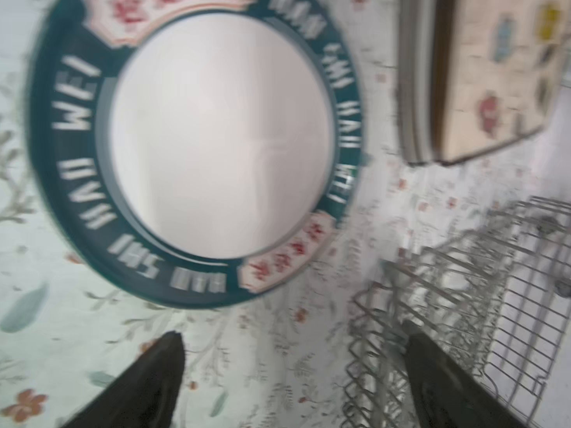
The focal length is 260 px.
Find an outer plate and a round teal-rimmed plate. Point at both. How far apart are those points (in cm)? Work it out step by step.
Outer plate: at (113, 8), depth ≈ 10.8 cm
Round teal-rimmed plate: at (196, 116), depth ≈ 14.6 cm
Gap across the image ≈ 3.7 cm
Depth gap = 14.6 - 10.8 = 3.8 cm
Total distance = √(gap across the image² + depth gap²) = √(3.7² + 3.8²) = 5.3 cm
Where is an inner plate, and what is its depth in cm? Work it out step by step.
Location: (222, 120)
Edges: (109, 127), (331, 144)
Size in pixels = √((331 - 109)² + (144 - 127)²) = 223 px
True size ≈ 13.0 cm
Depth = focal length · true size / size in pixels = 260 · 13.0 / 223 = 15.2 cm
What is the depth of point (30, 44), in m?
0.12
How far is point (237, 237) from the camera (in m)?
0.17
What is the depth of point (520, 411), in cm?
58.7
